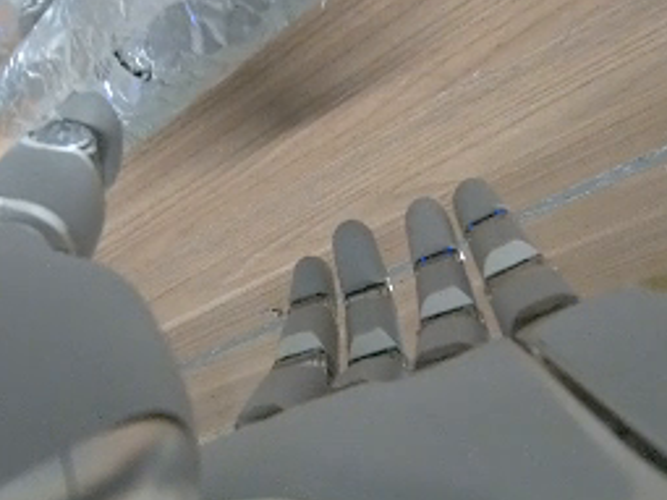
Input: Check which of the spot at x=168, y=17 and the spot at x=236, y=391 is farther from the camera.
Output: the spot at x=236, y=391
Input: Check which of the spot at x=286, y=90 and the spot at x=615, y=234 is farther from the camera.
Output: the spot at x=615, y=234
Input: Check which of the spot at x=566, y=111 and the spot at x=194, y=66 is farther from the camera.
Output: the spot at x=566, y=111
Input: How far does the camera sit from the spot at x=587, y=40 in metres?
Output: 0.267m
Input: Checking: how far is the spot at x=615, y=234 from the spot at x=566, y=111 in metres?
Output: 0.207m
